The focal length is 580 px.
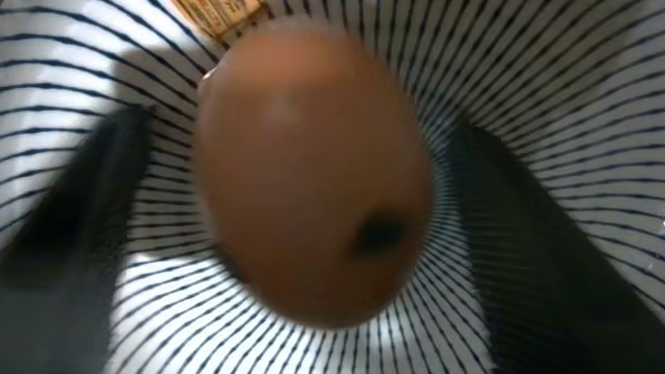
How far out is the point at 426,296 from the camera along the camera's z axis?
162mm

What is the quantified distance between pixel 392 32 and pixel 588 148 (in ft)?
0.186

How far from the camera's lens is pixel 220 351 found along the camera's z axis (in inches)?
6.32

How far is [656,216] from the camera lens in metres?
0.150

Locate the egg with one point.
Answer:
[310, 170]

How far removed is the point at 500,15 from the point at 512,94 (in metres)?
0.020

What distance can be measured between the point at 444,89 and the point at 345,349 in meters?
0.081

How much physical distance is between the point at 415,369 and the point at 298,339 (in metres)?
0.034

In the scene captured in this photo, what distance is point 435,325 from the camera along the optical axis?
167mm

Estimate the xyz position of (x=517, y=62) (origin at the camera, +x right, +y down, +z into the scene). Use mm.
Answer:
(38, -27, 129)

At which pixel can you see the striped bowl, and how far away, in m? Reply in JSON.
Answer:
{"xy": [566, 17], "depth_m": 0.123}

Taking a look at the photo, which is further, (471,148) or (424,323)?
(424,323)

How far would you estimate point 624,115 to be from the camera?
138 mm

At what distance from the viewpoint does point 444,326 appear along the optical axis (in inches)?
6.60

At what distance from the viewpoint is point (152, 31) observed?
0.109 meters

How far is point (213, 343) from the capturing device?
0.524ft

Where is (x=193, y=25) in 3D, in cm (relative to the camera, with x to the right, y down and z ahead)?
(-2.8, -3.2, 11.1)
